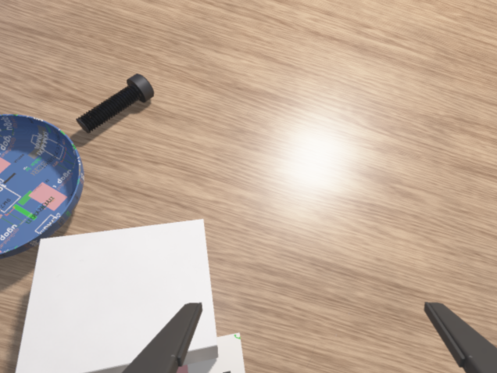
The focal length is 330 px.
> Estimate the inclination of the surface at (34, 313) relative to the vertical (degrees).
80 degrees
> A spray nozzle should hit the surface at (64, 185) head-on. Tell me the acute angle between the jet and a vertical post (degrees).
0 degrees
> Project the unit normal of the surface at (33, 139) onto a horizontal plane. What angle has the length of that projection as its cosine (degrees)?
44 degrees
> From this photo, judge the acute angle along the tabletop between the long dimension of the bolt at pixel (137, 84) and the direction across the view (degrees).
49 degrees
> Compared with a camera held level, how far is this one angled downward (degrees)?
64 degrees
